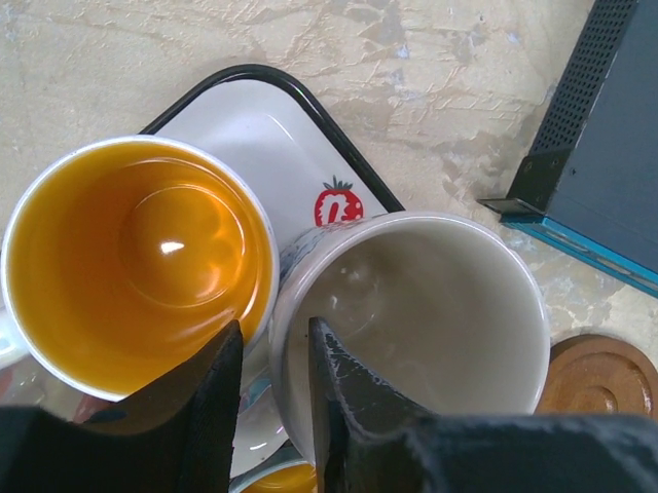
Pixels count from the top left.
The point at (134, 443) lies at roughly 4.7 centimeters from the camera.
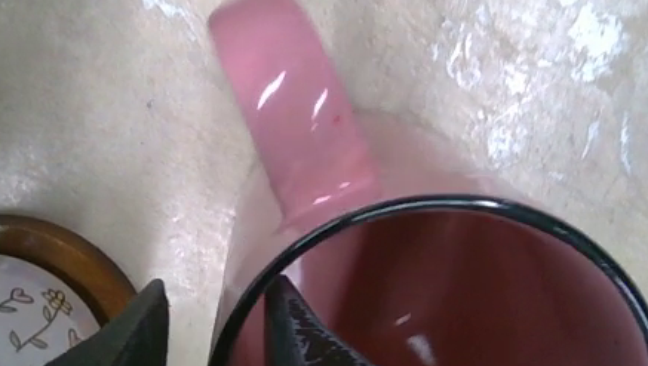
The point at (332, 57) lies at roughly 22.0 centimeters from the camera.
